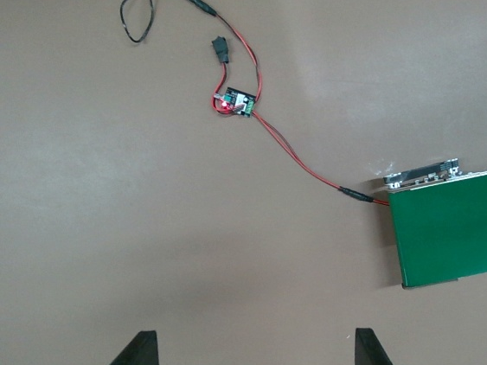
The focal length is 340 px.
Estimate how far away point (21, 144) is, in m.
0.566
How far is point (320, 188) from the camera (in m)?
0.564
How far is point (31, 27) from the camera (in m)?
0.537
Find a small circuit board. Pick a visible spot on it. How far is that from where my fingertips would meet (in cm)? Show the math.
Where the fingertips would meet: at (258, 337), depth: about 16.4 cm
Small circuit board: at (237, 99), depth: about 53.5 cm
Ahead = object depth - fingertip depth = 53.5 - 16.4 = 37.1 cm
Right of the fingertips: about -5.7 cm
Down from the fingertips: about -24.0 cm
Straight-line distance = sqrt(ahead^2 + right^2 + down^2) = sqrt(37.1^2 + (-5.7)^2 + (-24.0)^2) = 44.6 cm
